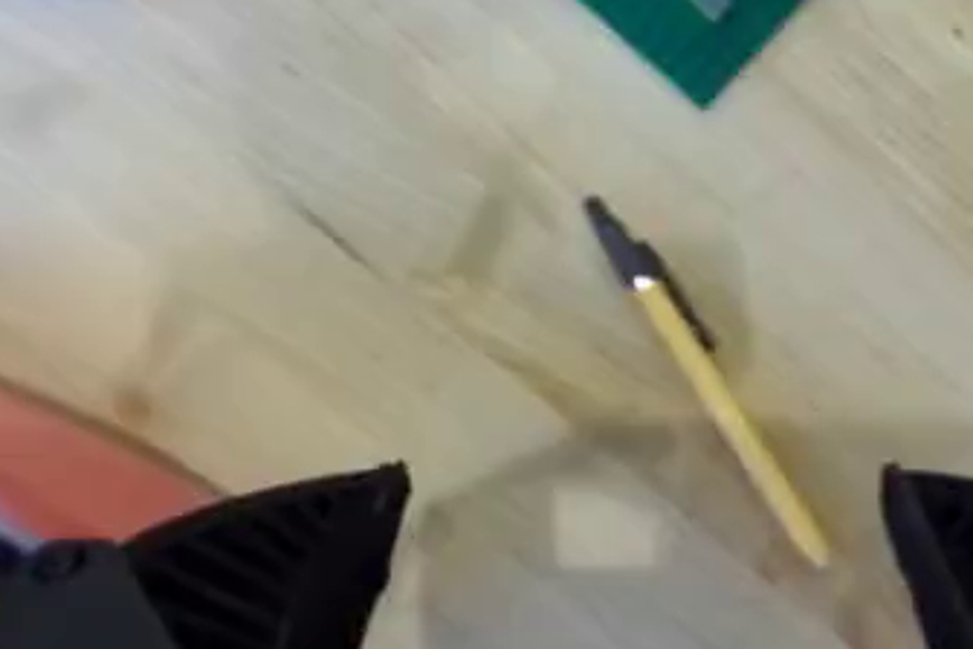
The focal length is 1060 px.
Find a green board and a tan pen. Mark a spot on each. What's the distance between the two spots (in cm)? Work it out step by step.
Green board: at (696, 50), depth ~ 36.7 cm
Tan pen: at (638, 265), depth ~ 35.5 cm
Offset in the image plane ~ 7.8 cm
Depth offset = 36.7 - 35.5 = 1.2 cm
Straight-line distance = sqrt(offset in the image plane**2 + depth offset**2) = sqrt(7.8**2 + 1.2**2) = 7.9 cm
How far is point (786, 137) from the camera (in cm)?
36.9
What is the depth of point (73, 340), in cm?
34.8
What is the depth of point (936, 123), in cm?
37.3
